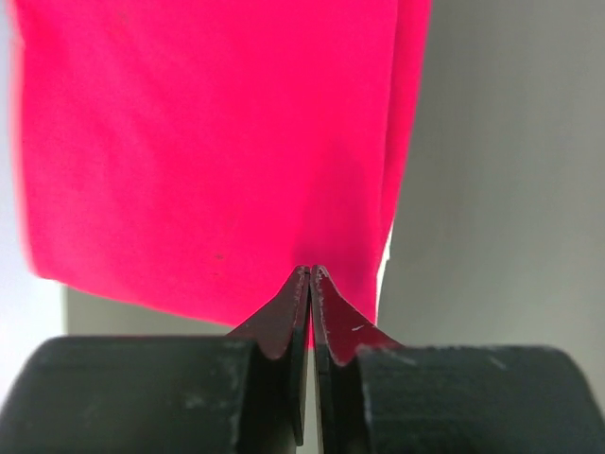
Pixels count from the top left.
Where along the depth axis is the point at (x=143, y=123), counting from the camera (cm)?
About 18.3 centimeters
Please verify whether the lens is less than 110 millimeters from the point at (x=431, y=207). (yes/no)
No
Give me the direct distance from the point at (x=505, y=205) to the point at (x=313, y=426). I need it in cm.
About 16.8 centimeters
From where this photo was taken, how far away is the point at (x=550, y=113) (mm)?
About 164 millimeters
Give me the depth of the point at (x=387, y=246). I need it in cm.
About 19.3 centimeters
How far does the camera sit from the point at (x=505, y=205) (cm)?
About 17.5 centimeters
